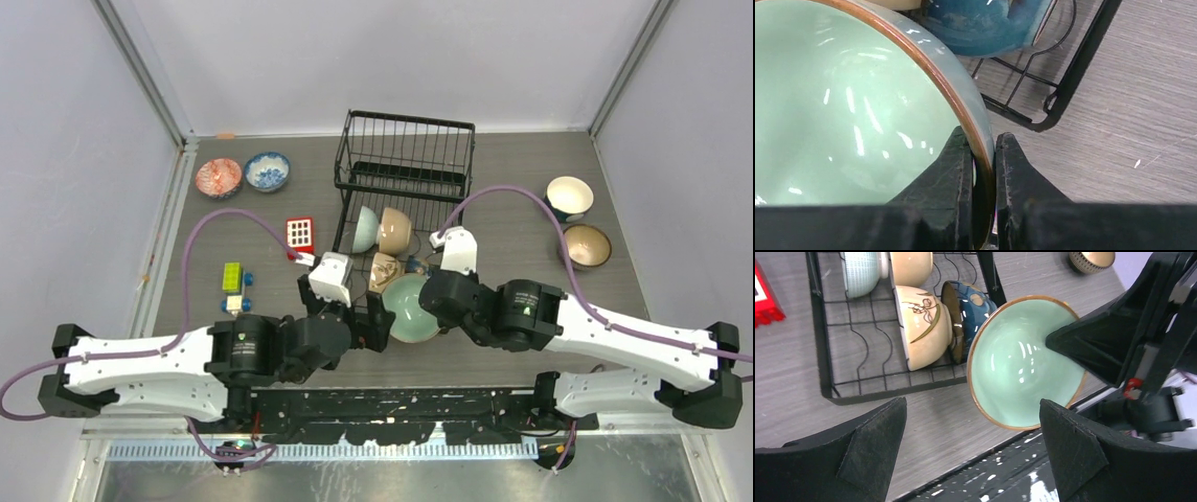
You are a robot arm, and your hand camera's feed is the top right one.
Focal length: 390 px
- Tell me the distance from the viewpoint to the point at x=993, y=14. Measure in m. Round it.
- about 0.22 m
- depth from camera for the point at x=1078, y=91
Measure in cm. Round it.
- about 33 cm
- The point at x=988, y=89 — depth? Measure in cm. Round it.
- about 34 cm
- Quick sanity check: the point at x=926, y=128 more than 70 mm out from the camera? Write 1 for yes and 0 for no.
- 1
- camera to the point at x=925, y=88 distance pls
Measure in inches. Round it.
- about 6 in
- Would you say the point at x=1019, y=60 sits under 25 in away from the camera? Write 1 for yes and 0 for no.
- 1
